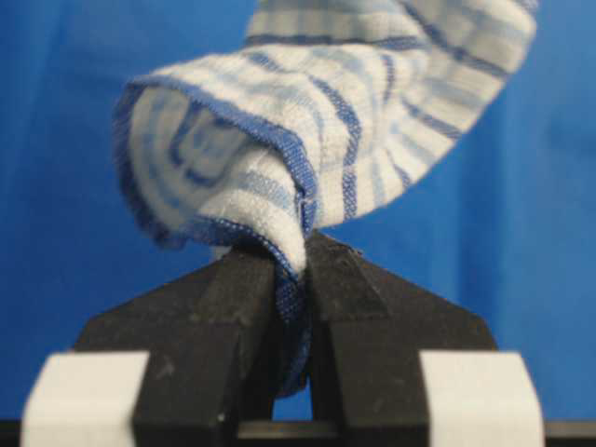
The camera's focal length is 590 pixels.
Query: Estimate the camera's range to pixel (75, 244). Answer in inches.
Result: about 13.6 inches
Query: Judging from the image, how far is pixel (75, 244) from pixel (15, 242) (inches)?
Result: about 1.4 inches
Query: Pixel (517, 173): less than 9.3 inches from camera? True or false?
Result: false
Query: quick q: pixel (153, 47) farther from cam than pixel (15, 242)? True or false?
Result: true
